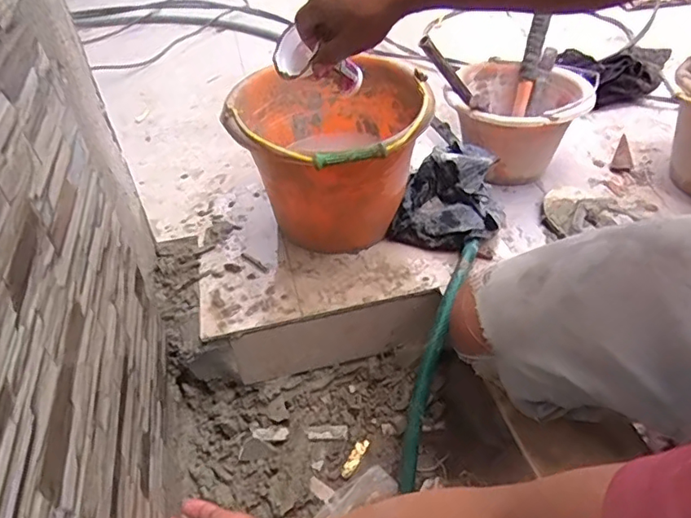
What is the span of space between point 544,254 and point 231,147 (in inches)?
25.94

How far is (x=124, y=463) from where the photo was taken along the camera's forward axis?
1.459 ft

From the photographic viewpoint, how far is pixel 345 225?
73.5 cm

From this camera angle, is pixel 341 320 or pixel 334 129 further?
pixel 334 129

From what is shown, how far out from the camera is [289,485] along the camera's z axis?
0.668 meters

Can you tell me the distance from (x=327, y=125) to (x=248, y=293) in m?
0.307

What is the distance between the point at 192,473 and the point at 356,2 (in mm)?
559

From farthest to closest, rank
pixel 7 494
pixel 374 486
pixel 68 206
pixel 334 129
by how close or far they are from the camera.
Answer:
pixel 334 129 > pixel 374 486 > pixel 68 206 > pixel 7 494

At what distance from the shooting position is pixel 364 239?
767 millimetres

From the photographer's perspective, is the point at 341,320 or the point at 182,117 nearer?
the point at 341,320

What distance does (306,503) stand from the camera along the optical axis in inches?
26.06

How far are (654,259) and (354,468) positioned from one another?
43.8 centimetres

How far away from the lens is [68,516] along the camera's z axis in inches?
12.94

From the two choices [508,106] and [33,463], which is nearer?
[33,463]

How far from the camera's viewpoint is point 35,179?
37.9cm

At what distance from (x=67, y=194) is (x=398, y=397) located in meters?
0.503

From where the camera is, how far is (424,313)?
0.734 metres

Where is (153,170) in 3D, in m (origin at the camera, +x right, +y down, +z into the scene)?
(-0.333, -0.154, 0.950)

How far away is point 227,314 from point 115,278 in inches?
7.56

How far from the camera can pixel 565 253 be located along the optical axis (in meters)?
0.502

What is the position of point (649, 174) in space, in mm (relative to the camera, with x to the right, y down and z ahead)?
(571, -159, 1030)

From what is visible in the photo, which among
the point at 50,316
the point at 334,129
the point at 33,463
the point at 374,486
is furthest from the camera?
the point at 334,129

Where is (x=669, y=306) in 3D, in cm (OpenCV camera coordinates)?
(25.2, 3.7, 42.6)
